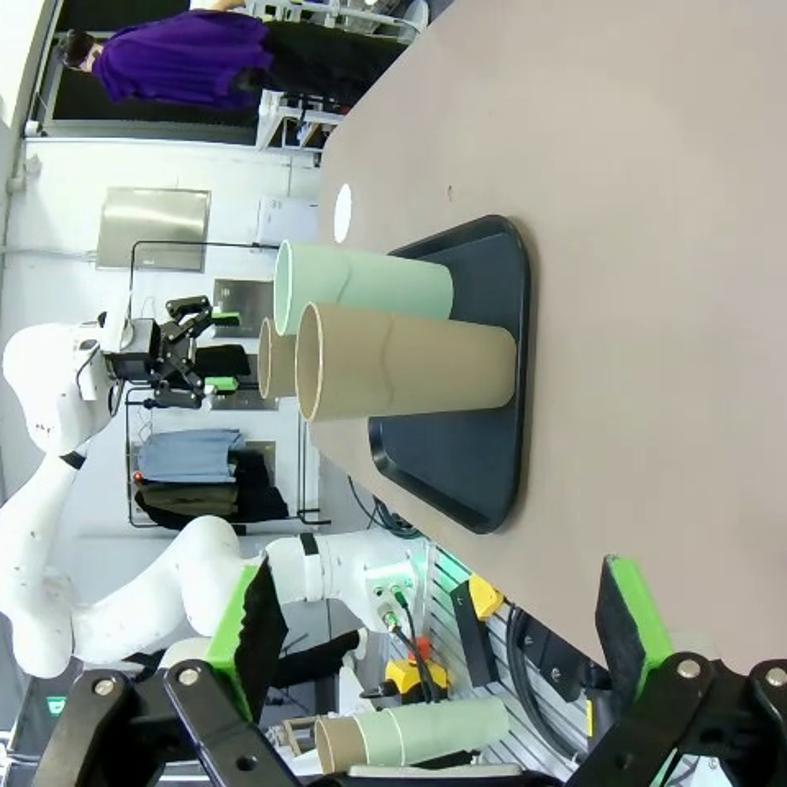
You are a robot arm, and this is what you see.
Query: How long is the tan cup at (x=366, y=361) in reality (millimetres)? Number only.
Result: 169
